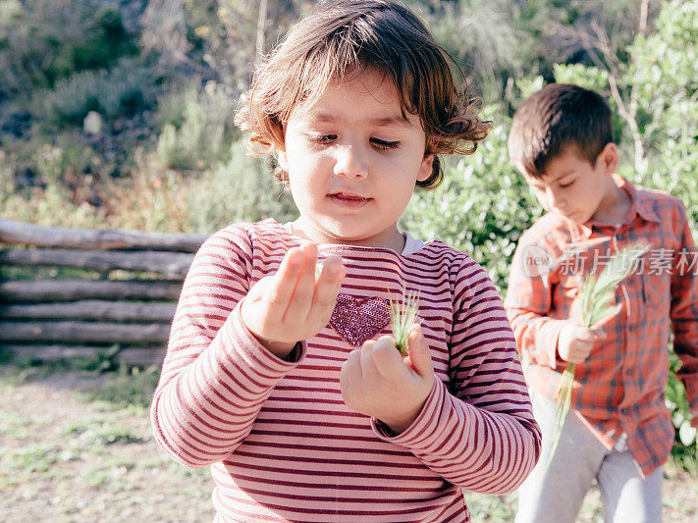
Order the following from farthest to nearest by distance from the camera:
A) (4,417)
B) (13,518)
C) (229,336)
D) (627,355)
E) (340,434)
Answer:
(4,417)
(13,518)
(627,355)
(340,434)
(229,336)

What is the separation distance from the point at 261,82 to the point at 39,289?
17.8 feet

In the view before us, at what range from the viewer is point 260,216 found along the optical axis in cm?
676

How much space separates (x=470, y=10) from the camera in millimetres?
10306

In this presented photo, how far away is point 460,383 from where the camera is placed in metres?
1.24

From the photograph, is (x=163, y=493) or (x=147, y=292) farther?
(x=147, y=292)

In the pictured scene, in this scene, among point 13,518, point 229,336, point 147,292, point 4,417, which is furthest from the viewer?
point 147,292

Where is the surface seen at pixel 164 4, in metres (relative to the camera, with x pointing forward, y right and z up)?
(13.48, -3.83, 5.33)

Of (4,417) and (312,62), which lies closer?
(312,62)

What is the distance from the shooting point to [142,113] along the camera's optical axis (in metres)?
11.5

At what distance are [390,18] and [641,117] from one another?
13.2 feet

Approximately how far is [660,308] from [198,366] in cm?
189

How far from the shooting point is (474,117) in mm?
1490

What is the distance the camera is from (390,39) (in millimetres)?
1240

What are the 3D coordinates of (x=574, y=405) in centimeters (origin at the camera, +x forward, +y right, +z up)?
(231, 80, -51)

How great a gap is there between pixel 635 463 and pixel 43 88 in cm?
1252

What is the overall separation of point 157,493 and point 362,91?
323 centimetres

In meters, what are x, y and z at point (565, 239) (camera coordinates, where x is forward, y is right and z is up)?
(2.42, 0.81, 0.08)

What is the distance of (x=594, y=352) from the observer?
2303mm

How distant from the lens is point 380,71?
1209 mm

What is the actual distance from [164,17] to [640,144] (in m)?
9.97

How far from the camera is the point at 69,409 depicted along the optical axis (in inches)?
191
